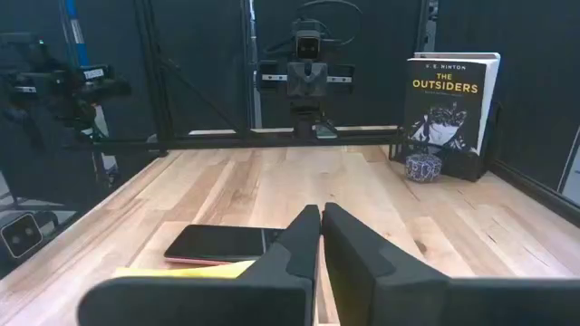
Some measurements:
Wrist camera up/down from the gripper's centerline toward the smartphone seen at <208, 244> ... Down
forward gap from the jaw tips along the gripper's axis to the smartphone seen at <208, 244> ... 21.3 centimetres
lateral move to align with the smartphone seen at <208, 244> ... 11.4 centimetres to the left
